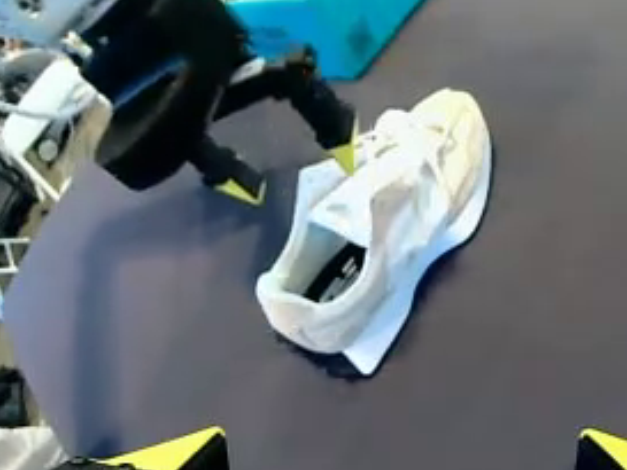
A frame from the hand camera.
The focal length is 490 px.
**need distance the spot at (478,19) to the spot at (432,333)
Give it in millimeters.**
Around 422 mm, point to point.

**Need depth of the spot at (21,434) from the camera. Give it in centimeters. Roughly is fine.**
About 125 cm.

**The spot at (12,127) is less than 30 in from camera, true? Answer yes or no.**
no

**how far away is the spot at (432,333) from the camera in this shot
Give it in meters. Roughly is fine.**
It's roughly 0.40 m from the lens.

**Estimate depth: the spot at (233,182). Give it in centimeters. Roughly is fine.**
That's 36 cm.

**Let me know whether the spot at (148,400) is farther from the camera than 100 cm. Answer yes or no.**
no

